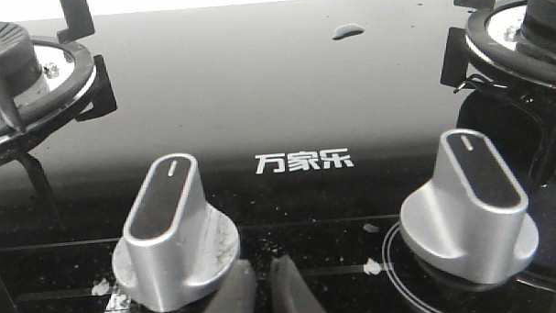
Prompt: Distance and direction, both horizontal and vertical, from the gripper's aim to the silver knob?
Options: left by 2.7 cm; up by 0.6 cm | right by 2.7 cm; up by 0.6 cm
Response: left by 2.7 cm; up by 0.6 cm

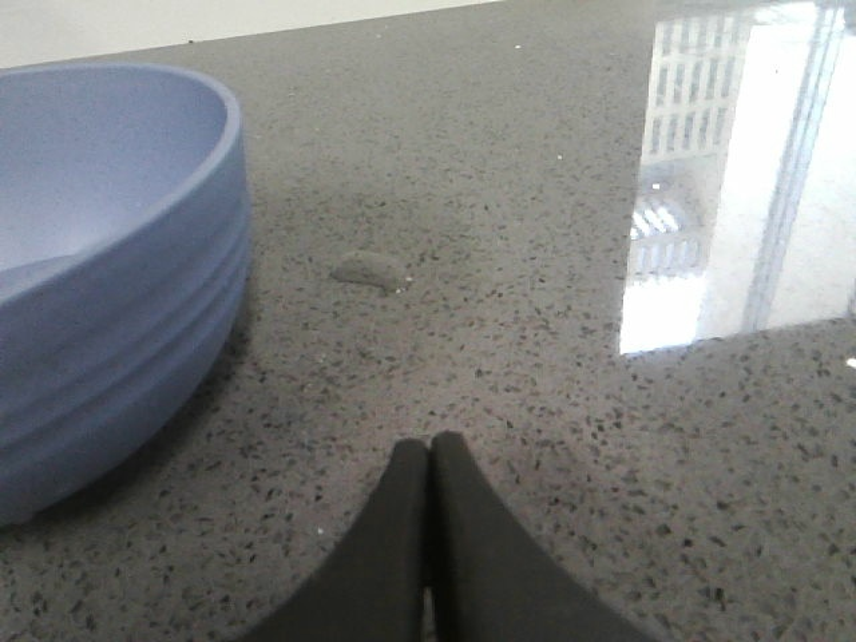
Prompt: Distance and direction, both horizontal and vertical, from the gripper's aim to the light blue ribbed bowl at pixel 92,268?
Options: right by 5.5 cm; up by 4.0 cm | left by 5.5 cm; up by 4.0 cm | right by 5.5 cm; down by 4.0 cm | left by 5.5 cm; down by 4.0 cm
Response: left by 5.5 cm; up by 4.0 cm

